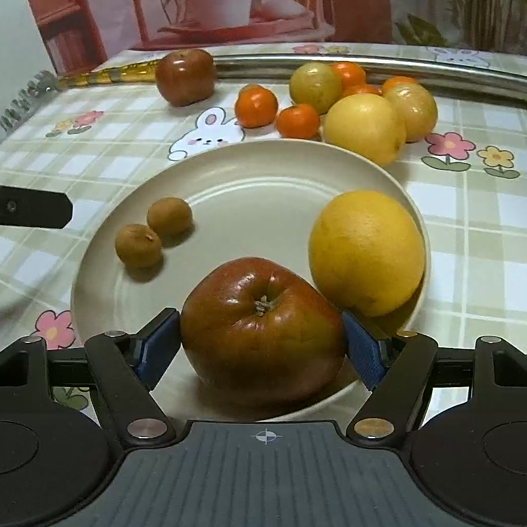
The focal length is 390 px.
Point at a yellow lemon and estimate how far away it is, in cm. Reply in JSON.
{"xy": [365, 128], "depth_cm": 27.1}
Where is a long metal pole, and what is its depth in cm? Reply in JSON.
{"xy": [434, 68], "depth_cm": 37.3}
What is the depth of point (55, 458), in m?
0.045
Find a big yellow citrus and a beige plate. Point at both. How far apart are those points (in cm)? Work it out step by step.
Big yellow citrus: pixel (366, 252), depth ≈ 16.4 cm
Beige plate: pixel (228, 174), depth ≈ 30.8 cm
Gap in the image plane ≈ 9.1 cm
Depth gap = 30.8 − 16.4 = 14.4 cm
Total distance = √(gap in the image plane² + depth gap²) = √(9.1² + 14.4²) = 17.0 cm
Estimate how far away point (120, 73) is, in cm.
56.2
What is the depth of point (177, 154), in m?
0.377
